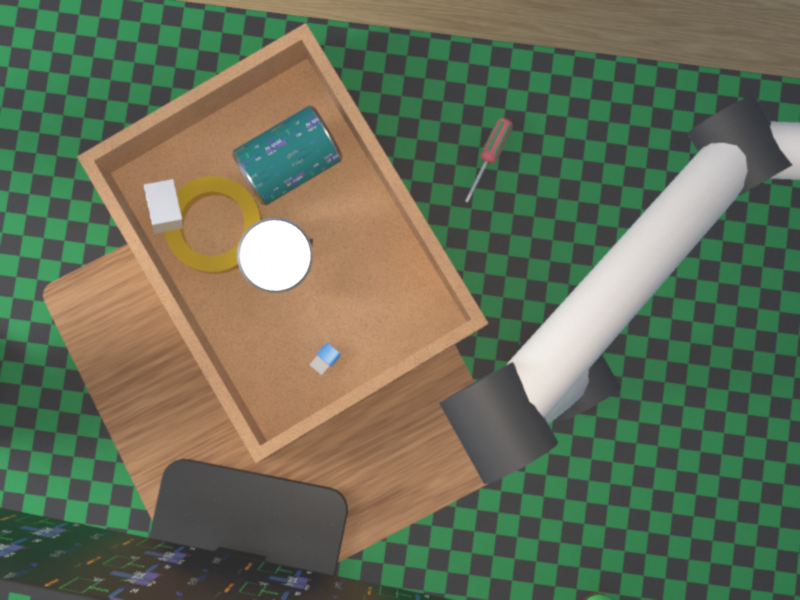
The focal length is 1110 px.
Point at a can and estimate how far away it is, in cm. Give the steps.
Position in the image: (287, 155)
Opposite edges: (246, 179), (329, 130)
Apparent size = √((329 − 246)² + (179 − 130)²) = 96 px
Real size ≈ 10.8 cm
Depth = focal length × real size / apparent size = 1110 × 10.8 / 96 = 124.9 cm
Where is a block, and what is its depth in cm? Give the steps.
Position in the image: (163, 206)
Opposite edges: (158, 182), (168, 230)
Apparent size = √((168 − 158)² + (230 − 182)²) = 49 px
Real size ≈ 5.5 cm
Depth = focal length × real size / apparent size = 1110 × 5.5 / 49 = 124.6 cm
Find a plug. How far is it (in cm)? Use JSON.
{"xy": [325, 358], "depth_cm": 129.0}
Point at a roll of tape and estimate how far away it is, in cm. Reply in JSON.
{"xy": [191, 198], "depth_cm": 129.5}
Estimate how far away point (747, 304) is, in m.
1.309
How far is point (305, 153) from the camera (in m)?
1.252
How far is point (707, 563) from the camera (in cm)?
128.4
